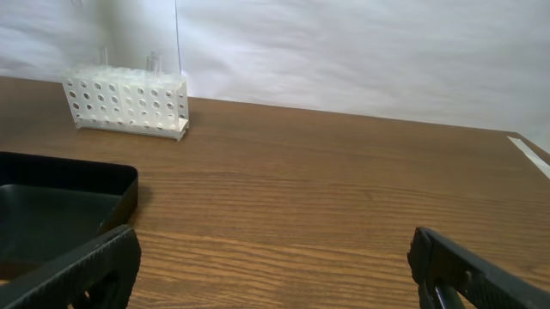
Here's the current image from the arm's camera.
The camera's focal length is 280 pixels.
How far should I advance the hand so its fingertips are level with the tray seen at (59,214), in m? 0.169 m
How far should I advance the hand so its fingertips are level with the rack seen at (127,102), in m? 0.357 m
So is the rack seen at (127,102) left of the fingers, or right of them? left
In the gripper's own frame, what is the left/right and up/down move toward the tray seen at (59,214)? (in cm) left 24.4 cm and down 13.2 cm
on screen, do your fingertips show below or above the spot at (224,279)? above
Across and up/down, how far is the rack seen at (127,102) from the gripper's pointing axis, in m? left 0.240 m and down 0.061 m
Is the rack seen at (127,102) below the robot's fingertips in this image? no
